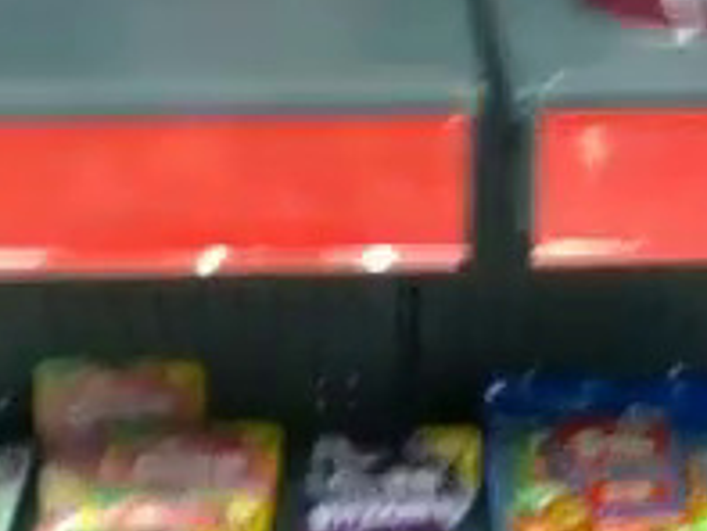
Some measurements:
**Work out which of point [349, 353] and point [572, 152] is closer to the camera. Reply in plain English.**
Comparing point [349, 353] with point [572, 152], the nearer to the camera is point [572, 152].

**How far away does point [256, 500] sit from the point where this was shot? A rough figure will do. Reply in plain English.**
Point [256, 500] has a depth from the camera of 706 millimeters.

**What's nearer the camera in this picture, point [482, 295] or point [299, 73]? Reply in plain English.**
Between point [482, 295] and point [299, 73], the one more in the foreground is point [299, 73].

**How far away does point [335, 120] sit from the point where this was shot? A rough figure will do. Reply in plain English.**
The z-distance from the camera to point [335, 120] is 321 millimeters.

